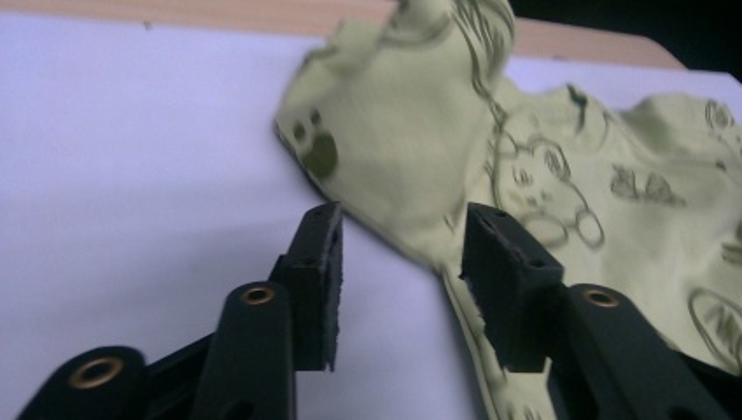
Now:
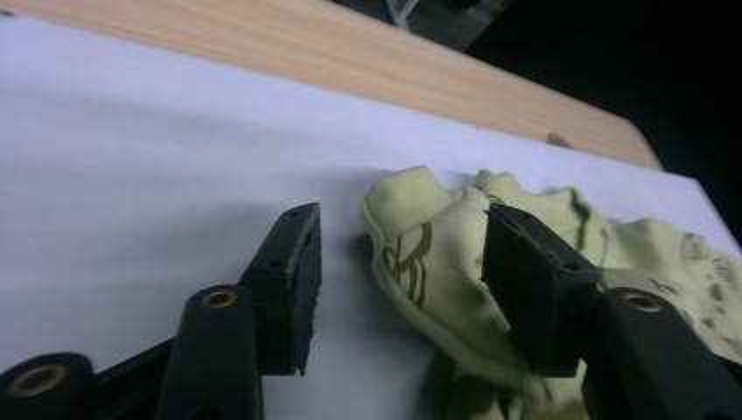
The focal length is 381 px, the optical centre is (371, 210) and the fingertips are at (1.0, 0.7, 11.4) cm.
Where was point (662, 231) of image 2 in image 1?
[671, 104]
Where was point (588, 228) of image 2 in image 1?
[587, 113]
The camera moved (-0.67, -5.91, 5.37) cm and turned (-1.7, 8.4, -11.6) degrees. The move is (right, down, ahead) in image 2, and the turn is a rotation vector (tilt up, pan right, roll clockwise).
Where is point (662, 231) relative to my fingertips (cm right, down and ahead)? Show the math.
Same point in image 1: (671, 104)
Lens distortion: small
Without the rotation = (671, 104) rotated by (1.7, -8.4, 11.6) degrees = (605, 154)
Parallax in y = 154 - 231 = -77 px
Pixels from centre = 154 - 210 = -56 px
Depth = (focal length × move down - pixels from centre × move ahead) / parallax = (381 × (-5.91) - (-56) × 5.37) / (-77) = (-2251.71 - (-300.72)) / (-77) = -1950.99 / (-77) = 25.3 cm
Right of the camera ≈ 19.6 cm
Down from the camera ≈ 1.4 cm
Offset = (right, down, depth) - fingertips = (19.6, 1.4, 25.3) - (1.0, 0.7, 11.4) = (18.6, 0.7, 13.9) cm
Between the fingers? no
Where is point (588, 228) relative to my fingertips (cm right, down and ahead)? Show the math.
Same point in image 1: (587, 113)
Lens distortion: small
Without the rotation = (587, 113) rotated by (1.7, -8.4, 11.6) degrees = (535, 145)
Parallax in y = 145 - 228 = -83 px
Pixels from centre = 145 - 210 = -65 px
Depth = (focal length × move down - pixels from centre × move ahead) / parallax = (381 × (-5.91) - (-65) × 5.37) / (-83) = (-2251.71 - (-349.05)) / (-83) = -1902.66 / (-83) = 22.9 cm
Right of the camera ≈ 13.2 cm
Down from the camera ≈ 1.1 cm
Offset = (right, down, depth) - fingertips = (13.2, 1.1, 22.9) - (1.0, 0.7, 11.4) = (12.2, 0.4, 11.5) cm
Between the fingers? no
